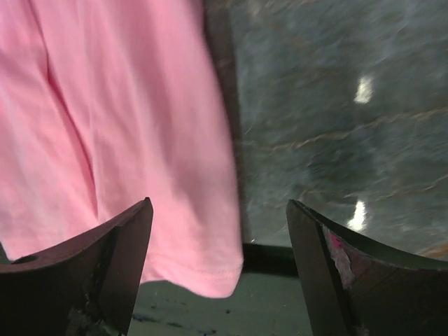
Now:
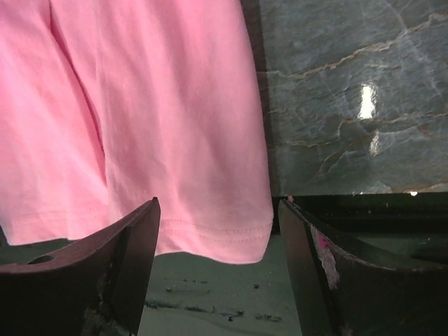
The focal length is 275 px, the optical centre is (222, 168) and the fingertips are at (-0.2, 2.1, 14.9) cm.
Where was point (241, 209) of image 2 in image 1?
[215, 254]
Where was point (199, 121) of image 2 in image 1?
[181, 179]
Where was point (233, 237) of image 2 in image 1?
[208, 276]
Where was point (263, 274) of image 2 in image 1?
[234, 303]
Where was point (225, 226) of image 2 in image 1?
[201, 267]
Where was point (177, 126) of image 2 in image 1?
[162, 181]
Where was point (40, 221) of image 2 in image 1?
[37, 241]
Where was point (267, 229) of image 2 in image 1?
[237, 271]
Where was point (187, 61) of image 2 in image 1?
[173, 129]
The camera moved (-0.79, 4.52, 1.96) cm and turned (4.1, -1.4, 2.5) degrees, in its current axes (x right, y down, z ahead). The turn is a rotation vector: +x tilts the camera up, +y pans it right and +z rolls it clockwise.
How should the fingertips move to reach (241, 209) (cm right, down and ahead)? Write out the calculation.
Same point in image 1: (215, 254)
Lens distortion: small
Without the rotation = (215, 254) rotated by (-4.1, 1.4, -2.5) degrees = (226, 276)
Shift in y = 276 - 209 = 67 px
Pixels from centre = 276 - 168 = 108 px
Depth = (focal length * move down - pixels from centre * move ahead) / shift = (275 * 4.52 - 108 * 1.96) / 67 = (1243 - 211.68) / 67 = 1031.32 / 67 = 15.4 cm
Right of the camera = (x - centre x) * depth / focal length = (241 - 222) * 15.4 / 275 = 1.1 cm
Down from the camera = (y - centre y) * depth / focal length = (209 - 168) * 15.4 / 275 = 2.3 cm
From the fingertips = (right, down, depth) - fingertips = (1.1, 2.3, 15.4) - (-0.2, 2.1, 14.9) = (1.3, 0.2, 0.5) cm
If I closed now, would that point be between the fingertips? yes
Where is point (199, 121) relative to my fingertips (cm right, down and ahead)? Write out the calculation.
Same point in image 1: (181, 179)
Lens distortion: small
Without the rotation = (181, 179) rotated by (-4.1, 1.4, -2.5) degrees = (189, 200)
Shift in y = 200 - 121 = 79 px
Pixels from centre = 200 - 168 = 32 px
Depth = (focal length * move down - pixels from centre * move ahead) / shift = (275 * 4.52 - 32 * 1.96) / 79 = (1243 - 62.72) / 79 = 1180.28 / 79 = 14.9 cm
Right of the camera = (x - centre x) * depth / focal length = (199 - 222) * 14.9 / 275 = -1.2 cm
Down from the camera = (y - centre y) * depth / focal length = (121 - 168) * 14.9 / 275 = -2.5 cm
From the fingertips = (right, down, depth) - fingertips = (-1.2, -2.5, 14.9) - (-0.2, 2.1, 14.9) = (-1.0, -4.6, 0.0) cm
If I closed now, would that point be between the fingertips? no
